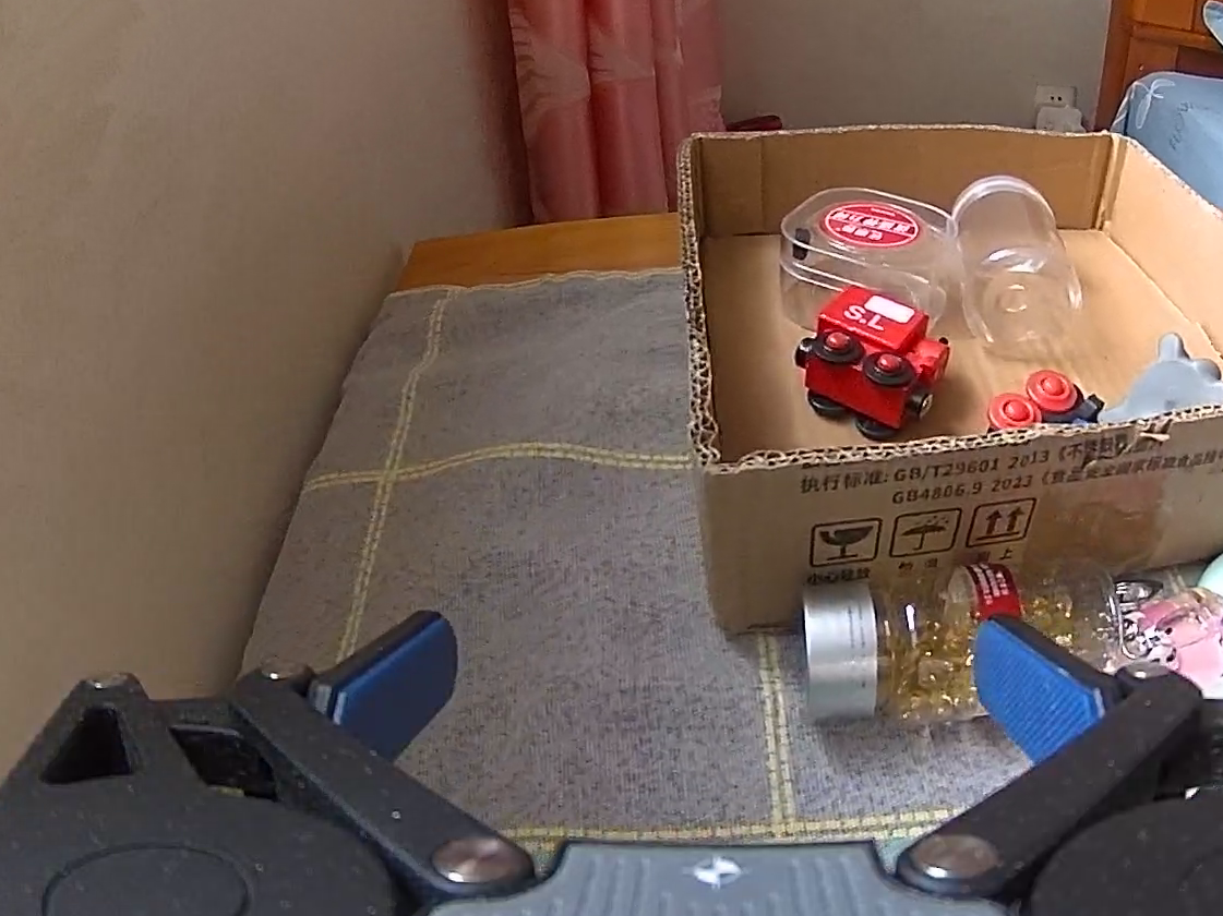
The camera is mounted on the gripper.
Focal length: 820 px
Q: If someone looks at a mirrored copy of this photo, which side, right or left, should they search for the red toy train at (873,368)?
(A) right
(B) left
A: (B) left
Q: Does hugging the left side of the frame give less or more clearance from the cardboard box at (800,501) than hugging the right side?
(A) less
(B) more
A: (B) more
